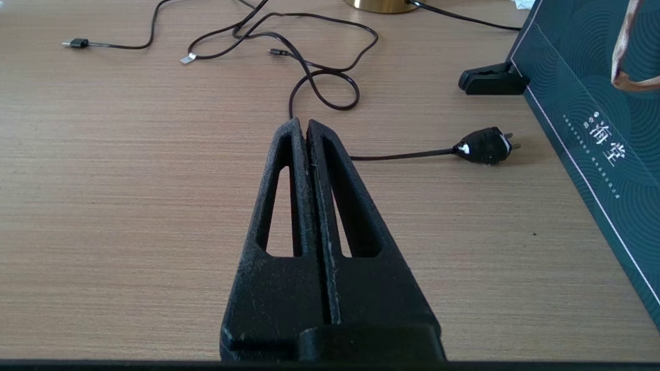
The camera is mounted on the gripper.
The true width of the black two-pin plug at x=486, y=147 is 1.2 inches.
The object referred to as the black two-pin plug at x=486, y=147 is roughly 1.8 inches long.
